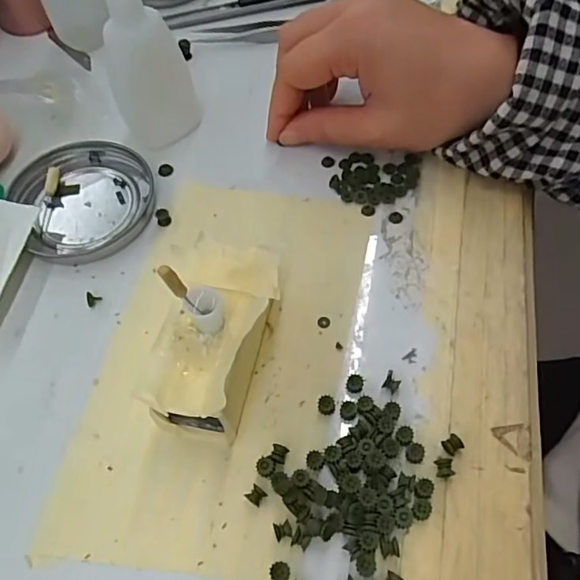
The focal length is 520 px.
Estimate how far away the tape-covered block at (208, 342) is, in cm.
22.4
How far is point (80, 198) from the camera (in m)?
0.279
